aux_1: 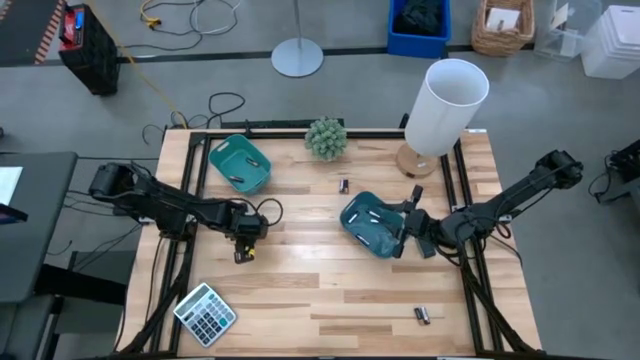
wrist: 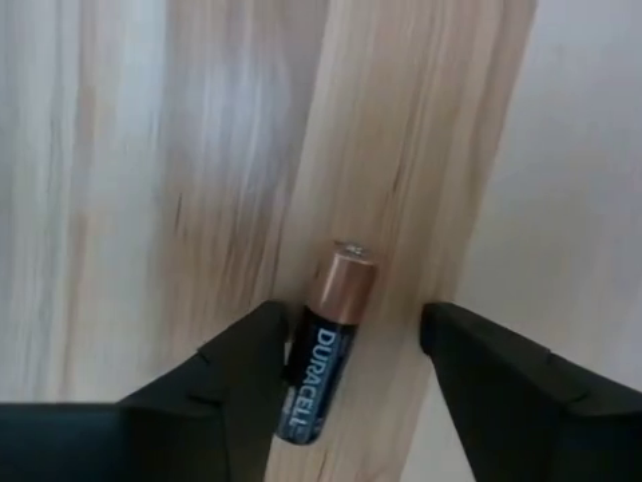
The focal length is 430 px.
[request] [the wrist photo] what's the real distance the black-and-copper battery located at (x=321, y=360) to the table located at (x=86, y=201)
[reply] 59mm
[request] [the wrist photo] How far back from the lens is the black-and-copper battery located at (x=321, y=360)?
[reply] 88mm
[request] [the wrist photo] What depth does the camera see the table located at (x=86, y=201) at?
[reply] 89mm
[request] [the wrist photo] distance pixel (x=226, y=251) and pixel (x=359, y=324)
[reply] 32mm
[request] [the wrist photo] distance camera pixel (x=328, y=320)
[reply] 86mm
